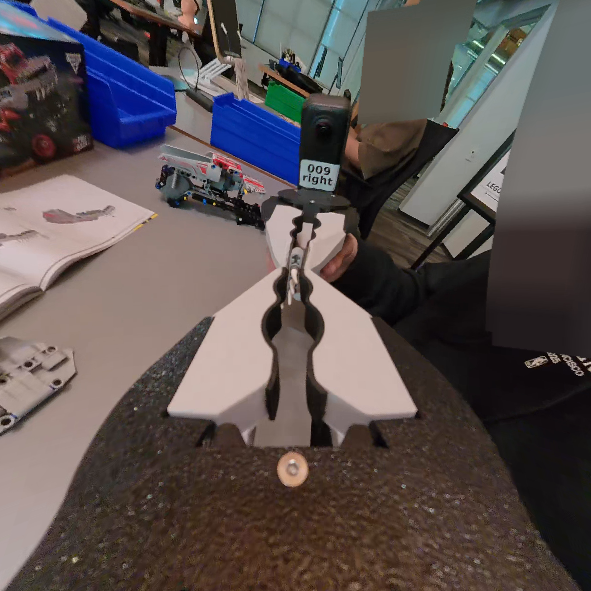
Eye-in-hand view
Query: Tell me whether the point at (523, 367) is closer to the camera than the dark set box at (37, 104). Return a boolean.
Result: True
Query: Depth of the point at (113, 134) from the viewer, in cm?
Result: 44.1cm
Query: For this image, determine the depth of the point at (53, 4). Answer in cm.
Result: 212.2cm
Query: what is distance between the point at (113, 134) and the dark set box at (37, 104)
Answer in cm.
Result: 13.3cm
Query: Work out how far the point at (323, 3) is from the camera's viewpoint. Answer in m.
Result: 4.955m
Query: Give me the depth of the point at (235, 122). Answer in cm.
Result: 62.8cm
